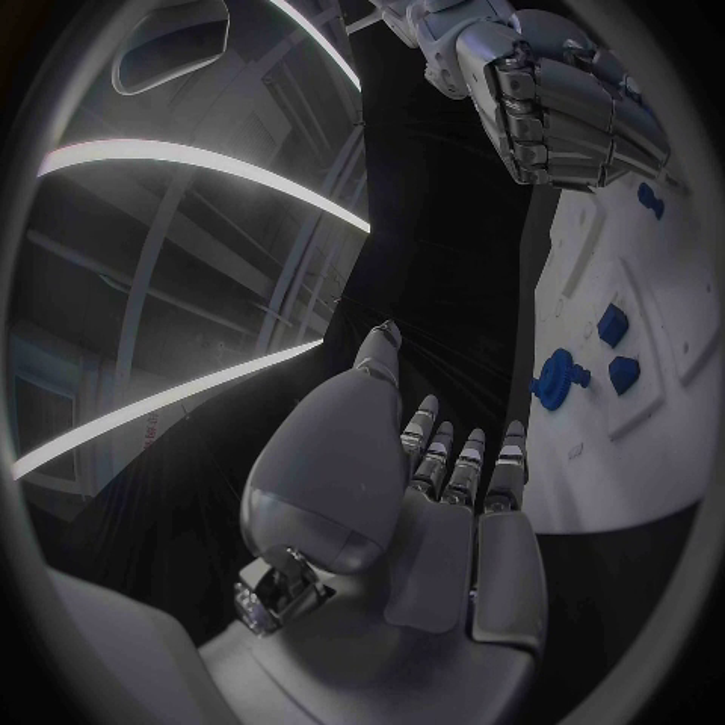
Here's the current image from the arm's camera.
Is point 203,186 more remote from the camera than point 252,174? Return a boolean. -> true
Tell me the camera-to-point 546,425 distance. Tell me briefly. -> About 0.16 m.
